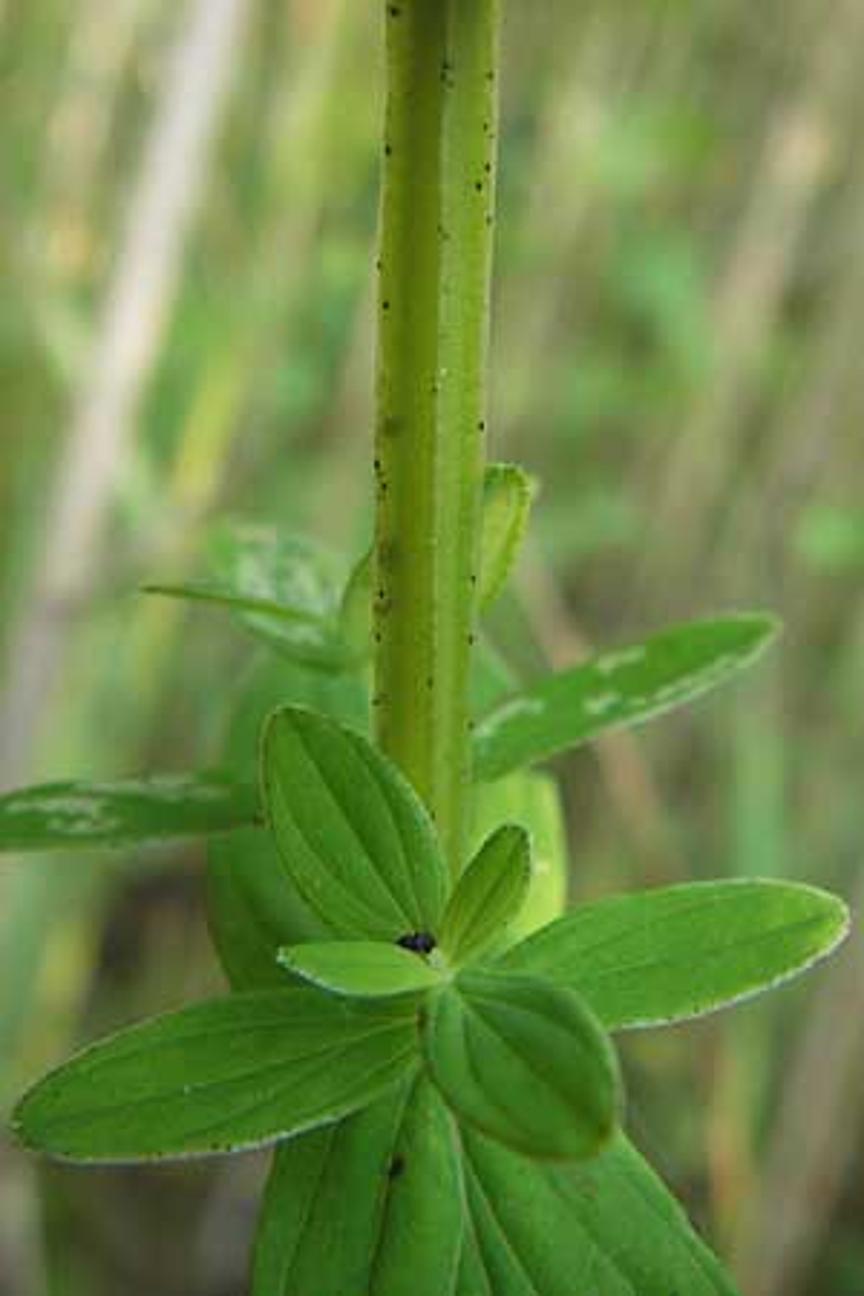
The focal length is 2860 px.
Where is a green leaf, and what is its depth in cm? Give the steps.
Pixel: (220, 1078)
Opposite edges: (15, 1124), (416, 1032)
Apparent span = sqrt((416 - 15)**2 + (1124 - 1032)**2) = 411 px
Physical span ~ 1.8 cm
Distance from the camera = focal length * physical span / apparent span = 2860 * 1.8 / 411 = 12.5 cm
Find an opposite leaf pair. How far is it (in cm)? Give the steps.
Pixel: (456, 1009)
Opposite edges: (24, 1101), (842, 905)
Apparent span = sqrt((842 - 24)**2 + (1101 - 905)**2) = 841 px
Physical span ~ 3.7 cm
Distance from the camera = focal length * physical span / apparent span = 2860 * 3.7 / 841 = 12.6 cm
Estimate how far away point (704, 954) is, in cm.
12.6
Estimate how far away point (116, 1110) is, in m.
0.125
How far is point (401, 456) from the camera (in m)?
0.120
